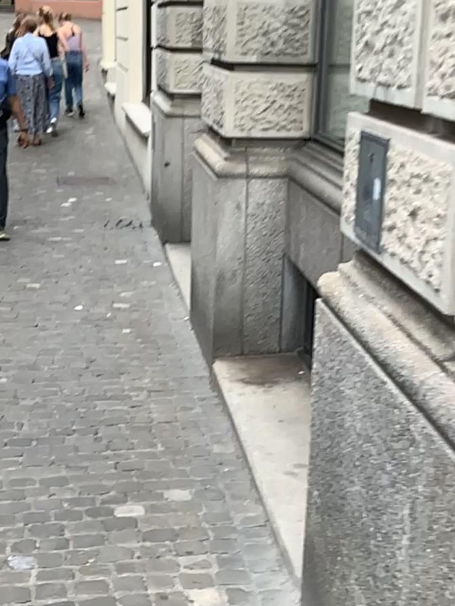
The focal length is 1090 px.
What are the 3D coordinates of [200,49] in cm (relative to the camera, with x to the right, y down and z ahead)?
(-12, -113, 490)

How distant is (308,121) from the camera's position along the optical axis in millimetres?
4870

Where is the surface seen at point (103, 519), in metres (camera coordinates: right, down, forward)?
(-0.38, 0.67, 3.34)

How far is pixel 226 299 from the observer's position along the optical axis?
4916mm

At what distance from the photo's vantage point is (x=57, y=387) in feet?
15.0

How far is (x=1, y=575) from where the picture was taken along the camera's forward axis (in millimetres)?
2990

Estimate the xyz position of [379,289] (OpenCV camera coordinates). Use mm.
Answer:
(323, -27, 2323)

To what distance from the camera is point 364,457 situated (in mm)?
2211

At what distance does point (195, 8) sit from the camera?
4.99 m

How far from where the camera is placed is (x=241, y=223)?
15.8ft

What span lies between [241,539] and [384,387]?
4.22 feet

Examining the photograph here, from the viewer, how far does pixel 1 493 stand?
3.52m

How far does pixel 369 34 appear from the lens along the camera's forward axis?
233 centimetres
